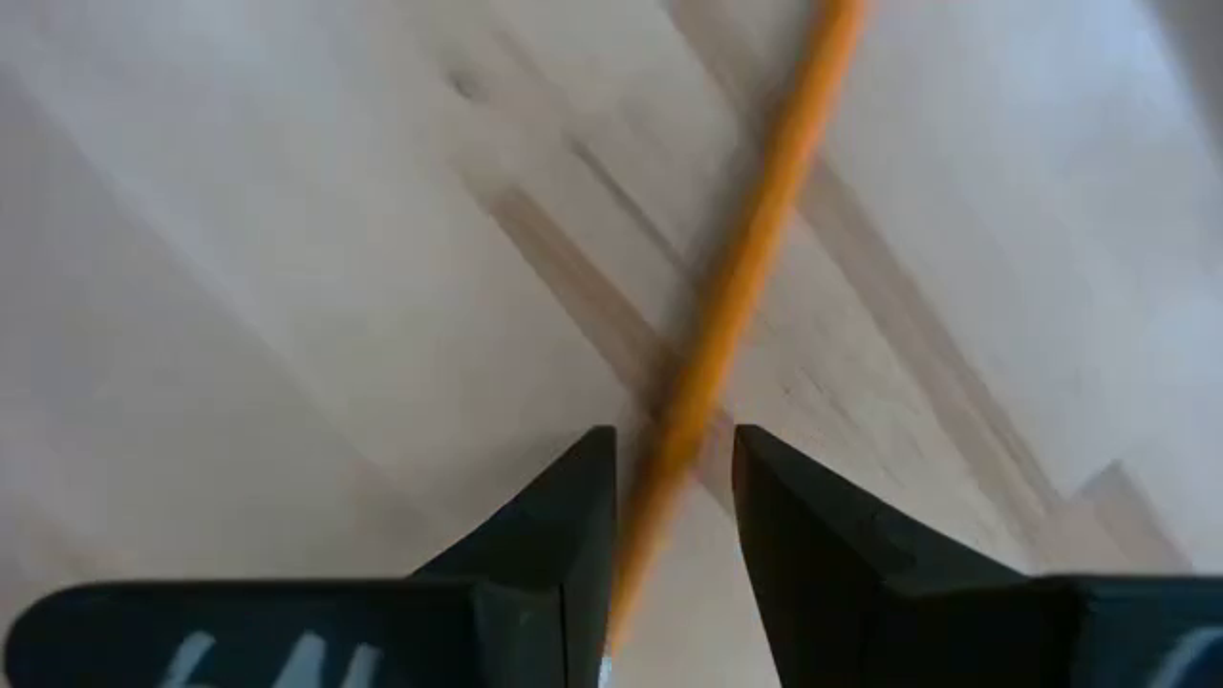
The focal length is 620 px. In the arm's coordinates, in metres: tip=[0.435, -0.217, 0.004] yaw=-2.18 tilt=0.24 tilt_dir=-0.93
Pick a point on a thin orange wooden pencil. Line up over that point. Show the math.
Thin orange wooden pencil: at (736, 316)
Going straight down, the gripper lands at: (675, 440)
Error right in the picture ≈ 0.011 m
Error up in the picture ≈ 0.023 m
Picture right, in the arm's axes = (cos(yaw), sin(yaw)) = (cos(-2.18), sin(-2.18)) = (-0.572, -0.820)
Picture up, in the arm's axes = (-sin(yaw), cos(yaw)) = (0.820, -0.572)
Move = error right × picture right + error up × picture up = 0.011 × (-0.572, -0.820) + 0.023 × (0.820, -0.572) = (0.013, -0.022) m
Goal = tip + move = (0.435, -0.217) + (0.013, -0.022) = (0.448, -0.239) m
Distance to move = √(0.013² + (-0.022)²) = 0.026 m
Already lined up (within 0.02 m)? 0.026 ≥ 0.02, so no
